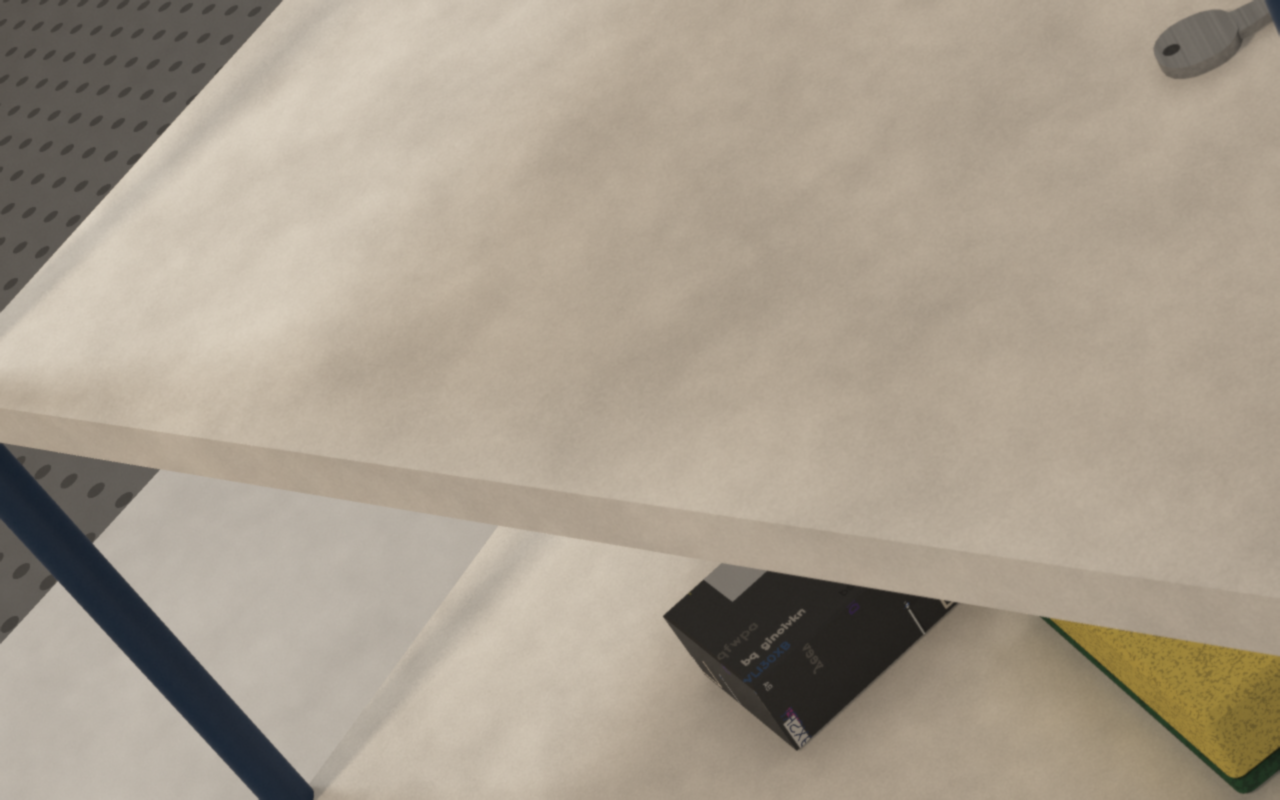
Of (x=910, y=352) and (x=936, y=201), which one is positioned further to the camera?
(x=936, y=201)

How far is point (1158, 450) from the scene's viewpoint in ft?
1.48

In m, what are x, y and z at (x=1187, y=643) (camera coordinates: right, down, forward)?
(0.142, 0.063, 0.642)

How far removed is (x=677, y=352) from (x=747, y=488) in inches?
2.21

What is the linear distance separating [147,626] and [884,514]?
0.36 m

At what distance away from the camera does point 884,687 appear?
2.398 ft

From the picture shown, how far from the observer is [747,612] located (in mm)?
737

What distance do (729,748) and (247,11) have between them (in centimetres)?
253.3

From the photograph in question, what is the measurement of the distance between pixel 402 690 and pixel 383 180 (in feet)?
0.76

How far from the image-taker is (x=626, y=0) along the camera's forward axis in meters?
0.68

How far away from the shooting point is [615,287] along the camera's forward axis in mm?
579

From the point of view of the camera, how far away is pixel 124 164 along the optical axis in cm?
299.3

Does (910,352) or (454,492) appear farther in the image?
(454,492)

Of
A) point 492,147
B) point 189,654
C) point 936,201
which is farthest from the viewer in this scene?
point 189,654

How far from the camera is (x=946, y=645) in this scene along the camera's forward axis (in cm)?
73.1

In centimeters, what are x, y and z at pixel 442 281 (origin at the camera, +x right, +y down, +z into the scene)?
(-5.0, -3.0, 62.0)

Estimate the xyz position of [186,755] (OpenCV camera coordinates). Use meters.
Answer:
(-0.166, 0.130, 0.904)

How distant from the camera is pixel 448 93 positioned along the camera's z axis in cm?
69.3

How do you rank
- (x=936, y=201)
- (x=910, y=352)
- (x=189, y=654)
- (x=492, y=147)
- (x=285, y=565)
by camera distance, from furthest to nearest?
(x=285, y=565) → (x=189, y=654) → (x=492, y=147) → (x=936, y=201) → (x=910, y=352)

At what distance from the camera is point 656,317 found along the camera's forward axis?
1.844 feet

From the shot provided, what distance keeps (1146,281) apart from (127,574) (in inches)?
24.30

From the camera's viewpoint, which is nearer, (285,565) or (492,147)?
(492,147)

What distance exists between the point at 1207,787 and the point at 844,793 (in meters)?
0.11
